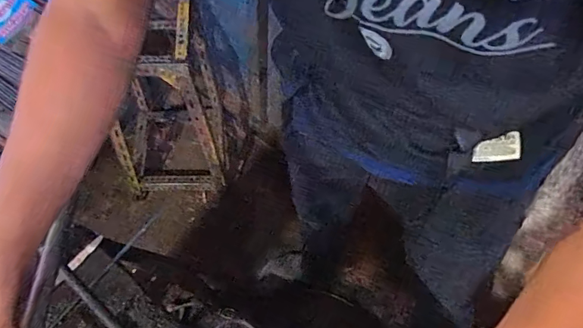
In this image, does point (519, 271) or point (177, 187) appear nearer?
point (519, 271)

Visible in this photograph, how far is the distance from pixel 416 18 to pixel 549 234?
2.902ft

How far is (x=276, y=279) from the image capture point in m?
1.221

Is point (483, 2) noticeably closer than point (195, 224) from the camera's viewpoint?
Yes

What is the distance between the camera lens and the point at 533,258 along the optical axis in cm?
105.8

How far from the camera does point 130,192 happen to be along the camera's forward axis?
133.1 cm

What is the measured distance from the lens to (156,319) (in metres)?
0.594

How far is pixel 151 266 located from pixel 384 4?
1.170 m

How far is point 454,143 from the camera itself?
0.427 metres

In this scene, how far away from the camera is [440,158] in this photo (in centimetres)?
47.1

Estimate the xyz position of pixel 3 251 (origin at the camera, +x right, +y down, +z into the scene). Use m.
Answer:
(-0.190, 0.058, 0.254)

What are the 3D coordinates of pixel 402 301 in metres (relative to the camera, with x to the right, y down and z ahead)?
(0.312, 0.397, 1.252)

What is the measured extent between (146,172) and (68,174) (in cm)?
114.7

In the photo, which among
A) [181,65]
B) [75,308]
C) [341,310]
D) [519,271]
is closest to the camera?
[75,308]

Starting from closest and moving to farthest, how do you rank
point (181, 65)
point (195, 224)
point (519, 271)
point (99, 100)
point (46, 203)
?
point (46, 203) → point (99, 100) → point (181, 65) → point (519, 271) → point (195, 224)

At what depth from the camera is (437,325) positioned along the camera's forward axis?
47.68 inches

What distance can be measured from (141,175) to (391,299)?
0.881m

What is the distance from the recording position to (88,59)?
0.308m

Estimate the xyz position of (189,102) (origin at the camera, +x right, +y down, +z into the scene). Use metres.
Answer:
(-0.268, -0.158, 1.072)

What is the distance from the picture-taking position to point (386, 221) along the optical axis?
4.382ft

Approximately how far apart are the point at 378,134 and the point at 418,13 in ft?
0.713

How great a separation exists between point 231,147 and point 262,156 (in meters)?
0.133

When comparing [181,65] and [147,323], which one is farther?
[181,65]
